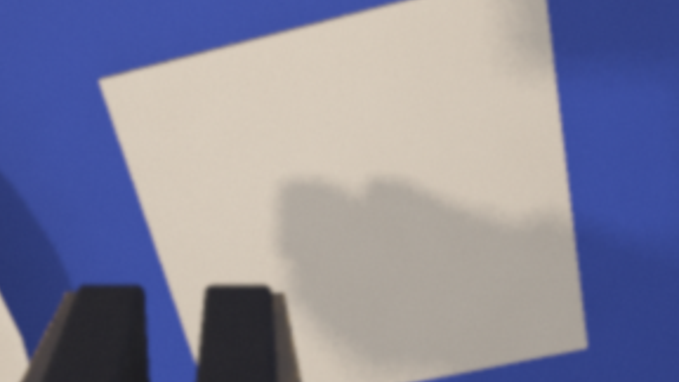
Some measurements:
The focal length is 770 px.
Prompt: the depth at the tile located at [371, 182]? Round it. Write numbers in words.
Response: Nineteen centimetres

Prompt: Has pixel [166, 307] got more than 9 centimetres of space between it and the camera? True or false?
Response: True

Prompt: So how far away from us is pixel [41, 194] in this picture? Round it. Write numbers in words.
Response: Eighteen centimetres

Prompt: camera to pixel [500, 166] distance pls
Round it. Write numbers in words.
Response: Nineteen centimetres

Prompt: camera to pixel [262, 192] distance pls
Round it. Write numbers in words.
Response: Nineteen centimetres

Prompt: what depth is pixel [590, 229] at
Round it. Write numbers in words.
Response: Twenty centimetres

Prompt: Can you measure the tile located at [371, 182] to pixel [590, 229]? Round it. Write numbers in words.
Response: Six centimetres

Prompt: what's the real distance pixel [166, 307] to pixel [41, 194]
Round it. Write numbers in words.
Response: Four centimetres

